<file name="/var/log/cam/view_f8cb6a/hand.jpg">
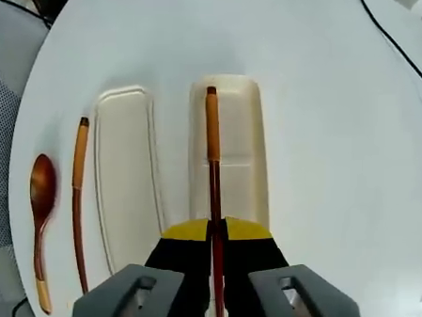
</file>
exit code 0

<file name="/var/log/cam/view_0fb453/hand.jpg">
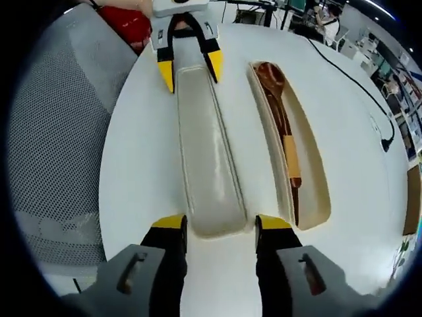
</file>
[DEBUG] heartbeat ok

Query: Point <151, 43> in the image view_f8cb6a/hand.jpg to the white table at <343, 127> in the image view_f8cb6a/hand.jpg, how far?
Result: Roughly 0.210 m.
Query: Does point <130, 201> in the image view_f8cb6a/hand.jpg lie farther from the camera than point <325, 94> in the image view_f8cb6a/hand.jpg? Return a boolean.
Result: False
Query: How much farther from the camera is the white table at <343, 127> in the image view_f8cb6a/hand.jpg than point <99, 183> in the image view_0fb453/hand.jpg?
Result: 0.031 m.
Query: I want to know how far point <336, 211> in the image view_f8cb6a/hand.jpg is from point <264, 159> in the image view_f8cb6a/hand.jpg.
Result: Roughly 0.083 m.
